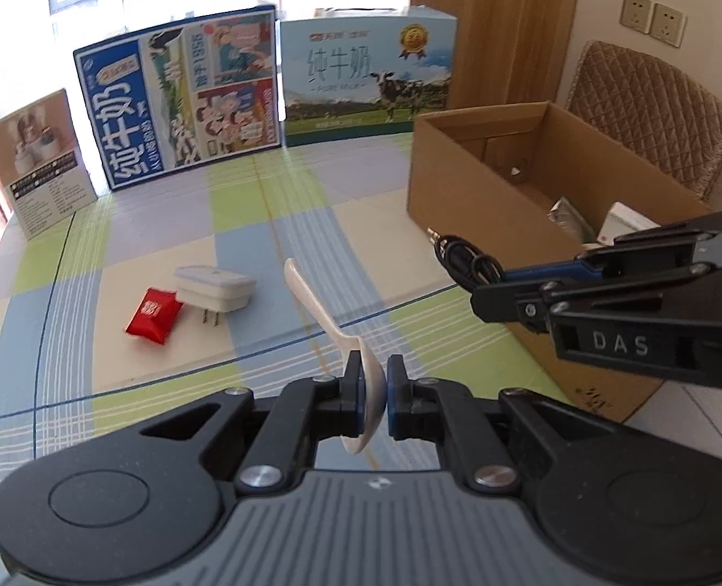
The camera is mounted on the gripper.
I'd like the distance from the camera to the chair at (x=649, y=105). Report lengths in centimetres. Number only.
62.0
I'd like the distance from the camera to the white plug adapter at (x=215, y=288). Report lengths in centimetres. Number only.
31.9
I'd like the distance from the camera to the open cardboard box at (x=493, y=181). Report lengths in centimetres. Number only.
30.4
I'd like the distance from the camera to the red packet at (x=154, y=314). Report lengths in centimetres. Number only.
33.2
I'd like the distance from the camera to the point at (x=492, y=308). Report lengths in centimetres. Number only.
18.6
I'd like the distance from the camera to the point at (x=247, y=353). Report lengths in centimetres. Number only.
34.1
